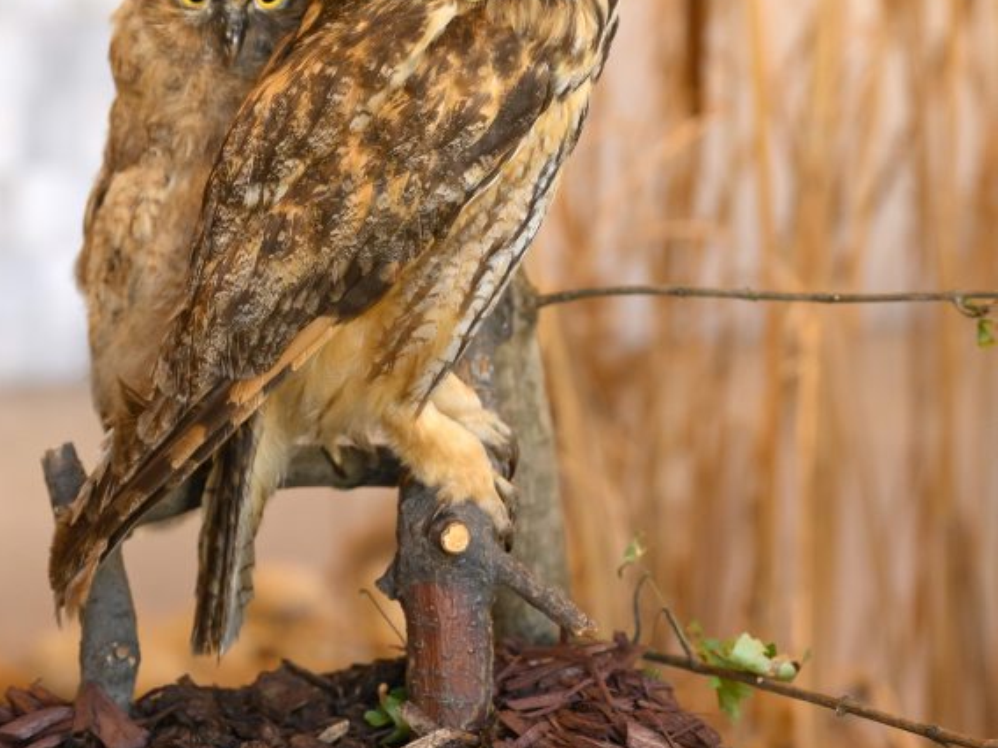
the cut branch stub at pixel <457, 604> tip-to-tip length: 86 mm
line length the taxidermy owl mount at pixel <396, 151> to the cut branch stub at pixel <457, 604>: 171 mm
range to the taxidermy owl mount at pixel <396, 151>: 1010 mm
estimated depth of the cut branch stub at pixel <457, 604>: 1057 mm
